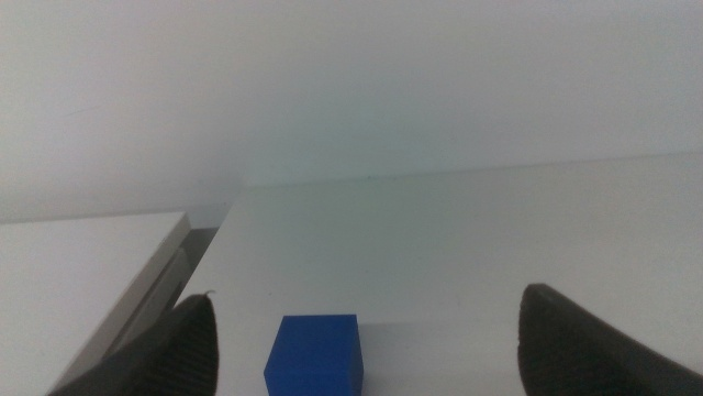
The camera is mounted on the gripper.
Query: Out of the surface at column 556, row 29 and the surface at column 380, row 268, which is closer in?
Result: the surface at column 380, row 268
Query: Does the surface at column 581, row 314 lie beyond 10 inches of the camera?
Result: no
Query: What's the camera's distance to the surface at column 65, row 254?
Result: around 21.4 inches
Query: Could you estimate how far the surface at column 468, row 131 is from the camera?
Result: around 23.7 inches
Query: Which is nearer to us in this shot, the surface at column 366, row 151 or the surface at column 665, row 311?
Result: the surface at column 665, row 311
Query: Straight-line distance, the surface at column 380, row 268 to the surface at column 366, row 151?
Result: around 7.9 inches
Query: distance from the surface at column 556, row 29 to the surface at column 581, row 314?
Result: around 20.4 inches
